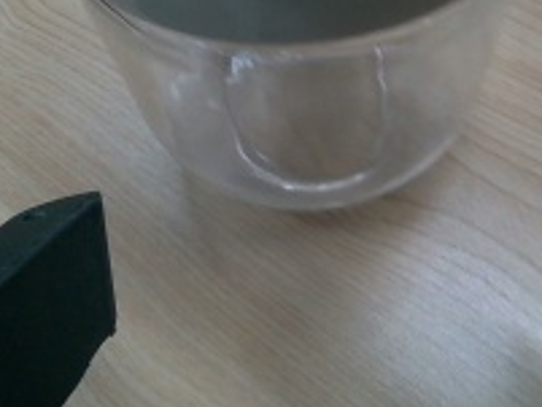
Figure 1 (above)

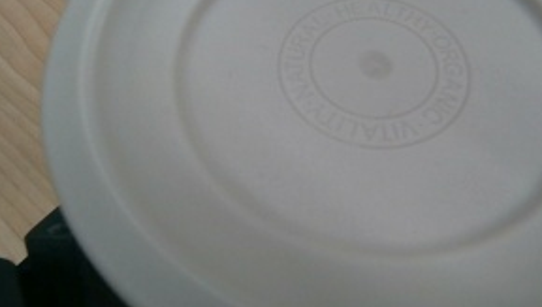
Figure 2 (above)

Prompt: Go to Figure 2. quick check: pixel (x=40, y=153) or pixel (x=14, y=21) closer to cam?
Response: pixel (x=40, y=153)

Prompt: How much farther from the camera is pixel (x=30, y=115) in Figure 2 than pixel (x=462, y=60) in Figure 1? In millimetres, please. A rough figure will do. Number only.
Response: 68

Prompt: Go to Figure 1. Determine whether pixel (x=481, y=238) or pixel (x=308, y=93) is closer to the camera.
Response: pixel (x=481, y=238)

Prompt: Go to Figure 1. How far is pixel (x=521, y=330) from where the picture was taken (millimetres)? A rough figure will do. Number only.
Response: 123

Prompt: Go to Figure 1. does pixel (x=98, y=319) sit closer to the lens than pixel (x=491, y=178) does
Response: Yes

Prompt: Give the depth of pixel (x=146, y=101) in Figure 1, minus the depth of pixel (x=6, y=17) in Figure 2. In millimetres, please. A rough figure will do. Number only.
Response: -105

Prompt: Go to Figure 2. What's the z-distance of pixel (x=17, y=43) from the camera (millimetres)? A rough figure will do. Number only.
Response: 253

